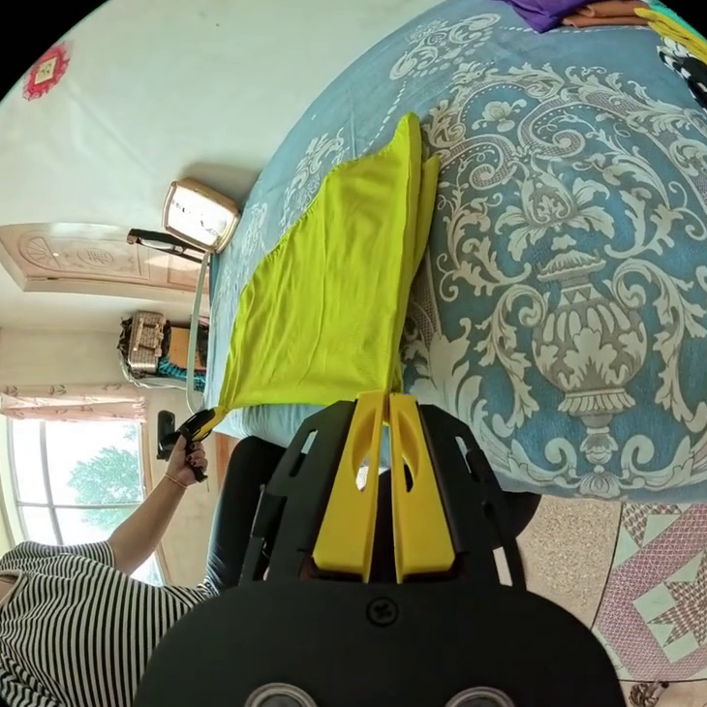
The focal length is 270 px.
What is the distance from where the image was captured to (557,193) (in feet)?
0.596

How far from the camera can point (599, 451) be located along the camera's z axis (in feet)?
0.425

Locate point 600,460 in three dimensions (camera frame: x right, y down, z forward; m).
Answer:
(0.174, 0.068, 0.129)

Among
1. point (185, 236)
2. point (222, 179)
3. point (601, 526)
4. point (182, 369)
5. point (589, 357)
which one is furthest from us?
point (182, 369)

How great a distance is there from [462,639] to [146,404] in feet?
14.487

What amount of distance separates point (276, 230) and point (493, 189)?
73.1 centimetres

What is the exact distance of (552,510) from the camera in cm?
58.4

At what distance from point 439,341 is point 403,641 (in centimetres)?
25.2

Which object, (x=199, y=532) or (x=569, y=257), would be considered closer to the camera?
(x=569, y=257)

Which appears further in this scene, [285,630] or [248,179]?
[248,179]

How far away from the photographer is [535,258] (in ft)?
0.636

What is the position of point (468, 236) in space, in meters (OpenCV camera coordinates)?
(0.113, -0.124, 0.253)

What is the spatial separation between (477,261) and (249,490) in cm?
69.9

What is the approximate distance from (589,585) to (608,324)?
0.912 metres

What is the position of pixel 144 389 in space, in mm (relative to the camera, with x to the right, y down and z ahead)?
(-2975, 378, 3217)

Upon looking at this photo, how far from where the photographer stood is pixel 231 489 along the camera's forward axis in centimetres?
61.7

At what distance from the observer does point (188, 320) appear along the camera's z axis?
3122 millimetres

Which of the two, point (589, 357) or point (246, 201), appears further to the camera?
point (246, 201)

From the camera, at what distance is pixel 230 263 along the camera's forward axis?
1.351 metres

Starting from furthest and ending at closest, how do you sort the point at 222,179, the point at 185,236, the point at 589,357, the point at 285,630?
the point at 185,236, the point at 222,179, the point at 589,357, the point at 285,630

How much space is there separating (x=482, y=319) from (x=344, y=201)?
0.307 meters

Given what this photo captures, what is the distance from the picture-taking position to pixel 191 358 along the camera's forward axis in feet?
4.926

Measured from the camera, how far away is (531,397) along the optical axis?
0.584 feet
